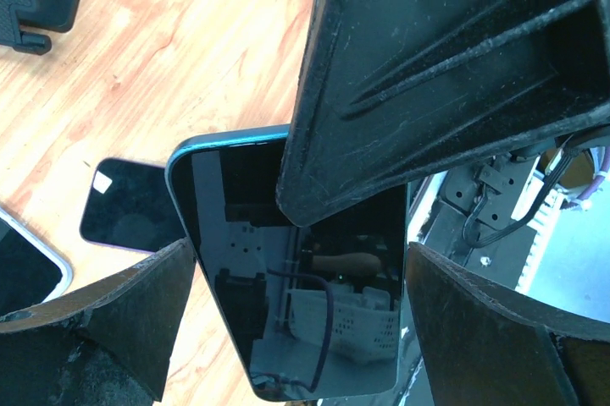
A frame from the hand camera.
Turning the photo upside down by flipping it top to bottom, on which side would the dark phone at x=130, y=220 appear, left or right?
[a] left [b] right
[a]

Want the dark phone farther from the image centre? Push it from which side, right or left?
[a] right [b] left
[a]

